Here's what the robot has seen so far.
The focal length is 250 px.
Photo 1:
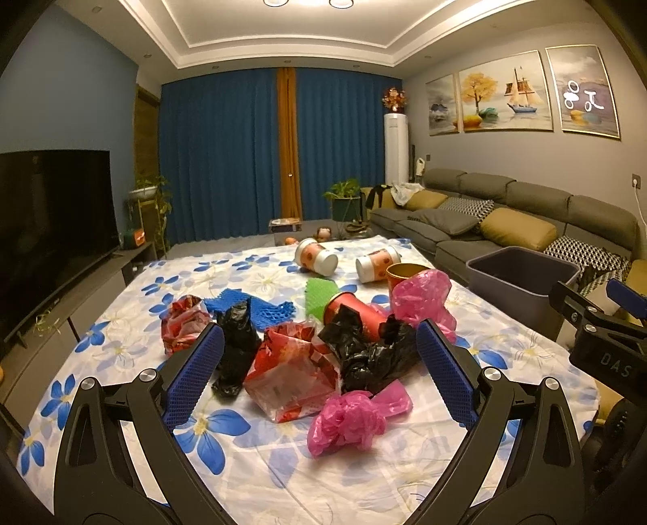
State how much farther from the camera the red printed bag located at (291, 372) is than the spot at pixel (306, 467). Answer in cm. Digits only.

7.5

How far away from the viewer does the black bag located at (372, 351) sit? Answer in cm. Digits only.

24.3

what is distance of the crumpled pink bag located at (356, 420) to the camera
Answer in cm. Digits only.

16.8

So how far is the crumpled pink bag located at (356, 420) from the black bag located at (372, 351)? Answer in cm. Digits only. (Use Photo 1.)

8.6

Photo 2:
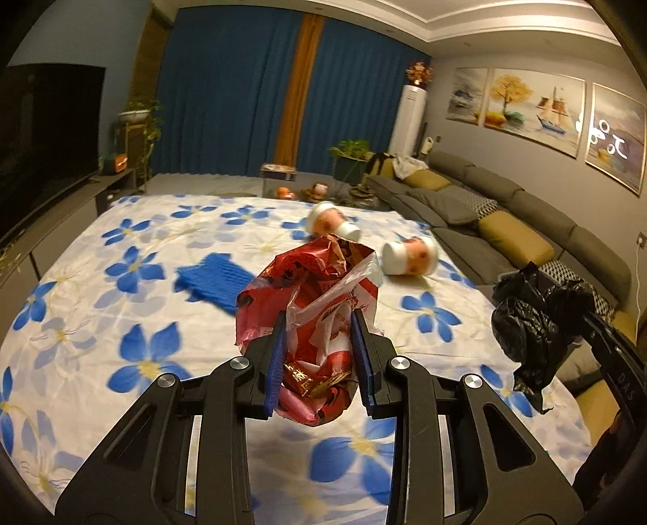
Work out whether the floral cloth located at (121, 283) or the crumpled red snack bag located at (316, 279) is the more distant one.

floral cloth

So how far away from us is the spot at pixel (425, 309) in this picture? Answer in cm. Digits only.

33.3

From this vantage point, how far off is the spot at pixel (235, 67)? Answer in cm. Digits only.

218.0

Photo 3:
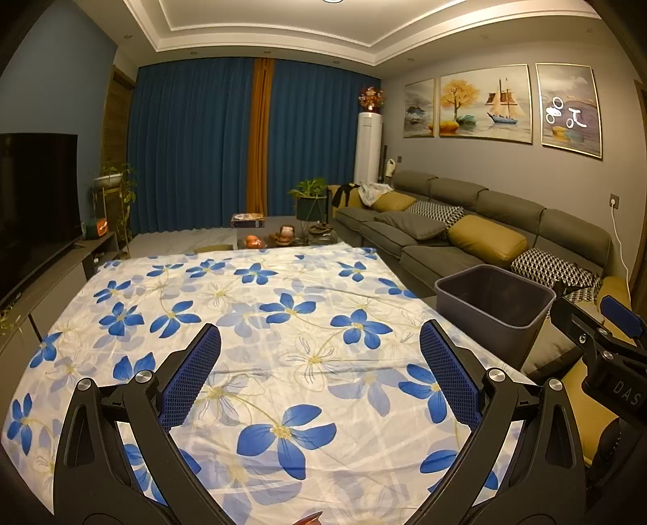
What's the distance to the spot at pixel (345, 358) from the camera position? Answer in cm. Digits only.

32.3

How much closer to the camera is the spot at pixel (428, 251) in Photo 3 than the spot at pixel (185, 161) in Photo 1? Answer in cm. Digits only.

118.4

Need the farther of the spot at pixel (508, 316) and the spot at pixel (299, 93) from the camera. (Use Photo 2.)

spot at pixel (299, 93)

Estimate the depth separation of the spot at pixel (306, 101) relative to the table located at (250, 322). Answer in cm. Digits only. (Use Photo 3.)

250.9

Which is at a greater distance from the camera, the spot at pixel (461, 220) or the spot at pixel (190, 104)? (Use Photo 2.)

spot at pixel (190, 104)

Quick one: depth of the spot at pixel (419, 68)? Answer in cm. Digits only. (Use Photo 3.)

228.3

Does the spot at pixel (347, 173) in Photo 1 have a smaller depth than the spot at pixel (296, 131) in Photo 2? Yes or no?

No

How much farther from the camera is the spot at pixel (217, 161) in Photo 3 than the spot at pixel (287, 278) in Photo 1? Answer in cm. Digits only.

226.8

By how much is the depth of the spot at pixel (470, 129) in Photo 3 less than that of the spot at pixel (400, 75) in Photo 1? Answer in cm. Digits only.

98.5

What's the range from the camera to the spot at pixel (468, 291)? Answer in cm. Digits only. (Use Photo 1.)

43.4

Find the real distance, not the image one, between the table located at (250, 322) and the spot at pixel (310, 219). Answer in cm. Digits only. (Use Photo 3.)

112.1

